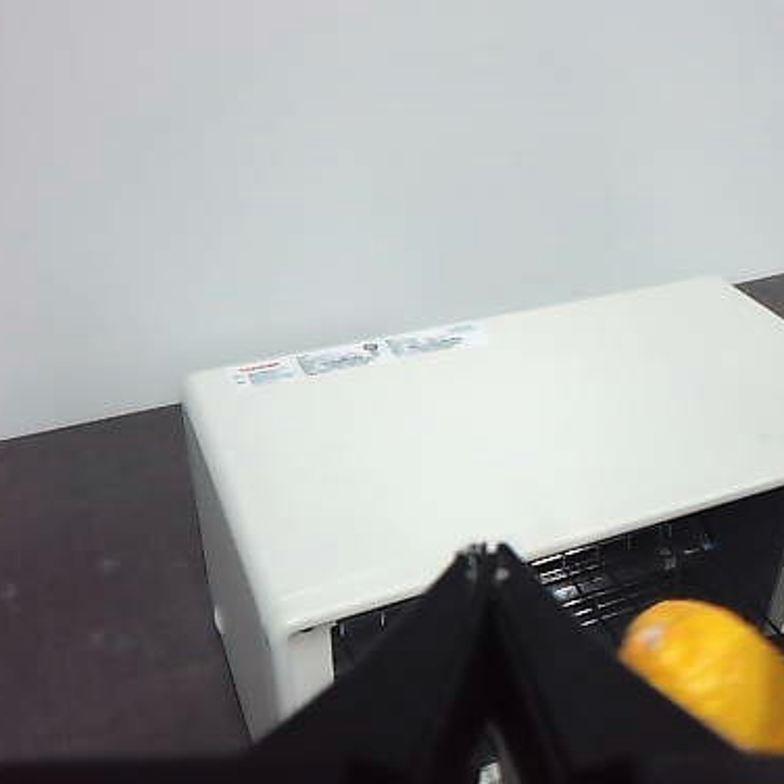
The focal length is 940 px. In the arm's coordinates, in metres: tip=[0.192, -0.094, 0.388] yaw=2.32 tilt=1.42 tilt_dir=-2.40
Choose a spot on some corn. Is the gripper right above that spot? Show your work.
Corn: pixel (732, 676)
Where the gripper would land: below the picture
Offset right in the picture ≈ 0.071 m
Offset up in the picture ≈ 0.102 m
Picture right, in the arm's axes = (cos(yaw), sin(yaw)) = (cos(2.32), sin(2.32)) = (-0.681, 0.732)
Picture up, in the arm's axes = (-sin(yaw), cos(yaw)) = (-0.732, -0.681)
Move = offset right × picture right + offset up × picture up = 0.071 × (-0.681, 0.732) + 0.102 × (-0.732, -0.681) = (-0.123, -0.017) m
New position = tip + move = (0.192, -0.094) + (-0.123, -0.017) = (0.069, -0.111) m
Length of the move = √((-0.123)² + (-0.017)²) = 0.124 m
Lined up (within 0.02 m)? 0.124 ≥ 0.02, so no
